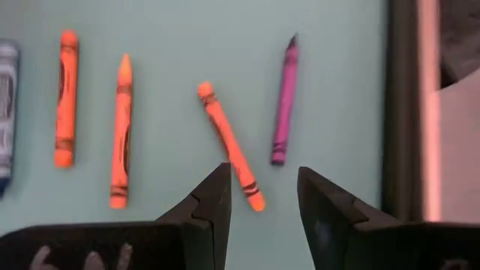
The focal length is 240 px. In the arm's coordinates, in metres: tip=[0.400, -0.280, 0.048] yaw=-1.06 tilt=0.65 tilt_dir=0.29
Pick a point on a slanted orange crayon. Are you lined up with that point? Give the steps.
Slanted orange crayon: at (229, 146)
Spot straight below the gripper: (247, 184)
Offset right in the image ≈ -0.011 m
Offset up in the image ≈ 0.022 m
Image right, in the arm's axes = (cos(yaw), sin(yaw)) = (cos(-1.06), sin(-1.06)) = (0.489, -0.872)
Image up, in the arm's axes = (-sin(yaw), cos(yaw)) = (0.872, 0.489)
Move = offset right · image right + offset up · image up = -0.011 · (0.489, -0.872) + 0.022 · (0.872, 0.489) = (0.014, 0.020) m
Goal = tip + move = (0.400, -0.280) + (0.014, 0.020) = (0.414, -0.260) m
Distance to move = √(0.014² + 0.020²) = 0.024 m
Lined up (within 0.02 m)? 0.024 ≥ 0.02, so no
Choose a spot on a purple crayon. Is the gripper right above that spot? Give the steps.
Purple crayon: at (283, 101)
Spot straight below the gripper: (247, 184)
Offset right in the image ≈ 0.024 m
Offset up in the image ≈ 0.054 m
Image right, in the arm's axes = (cos(yaw), sin(yaw)) = (cos(-1.06), sin(-1.06)) = (0.489, -0.872)
Image up, in the arm's axes = (-sin(yaw), cos(yaw)) = (0.872, 0.489)
Move = offset right · image right + offset up · image up = 0.024 · (0.489, -0.872) + 0.054 · (0.872, 0.489) = (0.059, 0.005) m
Goal = tip + move = (0.400, -0.280) + (0.059, 0.005) = (0.459, -0.275) m
Distance to move = √(0.059² + 0.005²) = 0.059 m
Lined up (within 0.02 m)? 0.059 ≥ 0.02, so no
